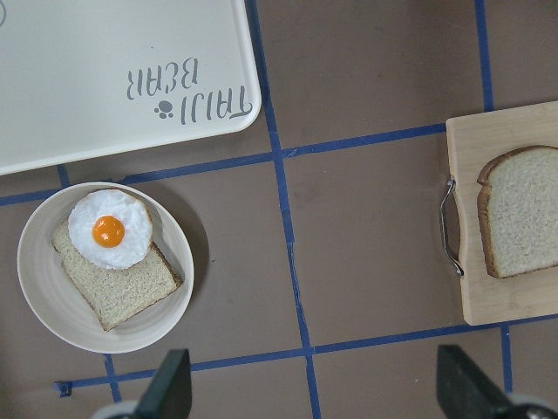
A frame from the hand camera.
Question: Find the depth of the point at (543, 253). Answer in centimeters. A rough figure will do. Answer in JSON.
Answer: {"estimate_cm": 44}

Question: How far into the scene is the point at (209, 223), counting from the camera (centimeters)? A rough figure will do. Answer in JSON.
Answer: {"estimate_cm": 47}

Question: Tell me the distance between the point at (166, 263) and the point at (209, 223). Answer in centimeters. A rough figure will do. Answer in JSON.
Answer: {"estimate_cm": 7}

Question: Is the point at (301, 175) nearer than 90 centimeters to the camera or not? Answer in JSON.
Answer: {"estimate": true}

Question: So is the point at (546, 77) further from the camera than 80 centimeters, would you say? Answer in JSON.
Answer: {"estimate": false}

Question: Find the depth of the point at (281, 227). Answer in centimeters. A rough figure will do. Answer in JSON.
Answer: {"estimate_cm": 47}

